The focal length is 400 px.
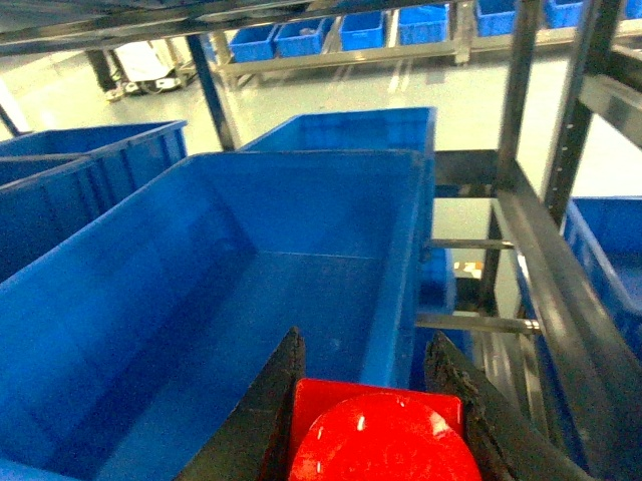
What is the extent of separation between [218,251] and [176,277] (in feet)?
0.34

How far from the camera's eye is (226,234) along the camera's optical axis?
0.63m

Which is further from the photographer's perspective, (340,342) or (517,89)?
(517,89)

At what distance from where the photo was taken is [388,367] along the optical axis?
0.728ft

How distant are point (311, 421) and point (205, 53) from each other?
95.9 centimetres

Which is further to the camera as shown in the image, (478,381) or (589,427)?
(589,427)

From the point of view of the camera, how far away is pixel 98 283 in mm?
410

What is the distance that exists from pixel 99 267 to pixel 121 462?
0.19 m

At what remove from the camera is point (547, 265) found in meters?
0.58

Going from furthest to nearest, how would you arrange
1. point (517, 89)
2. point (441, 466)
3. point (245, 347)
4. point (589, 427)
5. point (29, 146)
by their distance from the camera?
1. point (29, 146)
2. point (517, 89)
3. point (245, 347)
4. point (589, 427)
5. point (441, 466)

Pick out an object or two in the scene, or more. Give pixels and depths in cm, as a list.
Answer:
- red block (375,436): 6.3 cm

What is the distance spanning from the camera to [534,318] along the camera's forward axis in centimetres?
55.5

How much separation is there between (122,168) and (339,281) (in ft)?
1.91

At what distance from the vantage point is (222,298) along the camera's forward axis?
1.803 ft

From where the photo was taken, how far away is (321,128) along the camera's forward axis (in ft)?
3.13

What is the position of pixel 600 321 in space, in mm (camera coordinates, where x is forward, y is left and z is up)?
(437, -299, -76)

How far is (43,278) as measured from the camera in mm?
353

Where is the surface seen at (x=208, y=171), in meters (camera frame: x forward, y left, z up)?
(0.571, 0.169, 0.113)
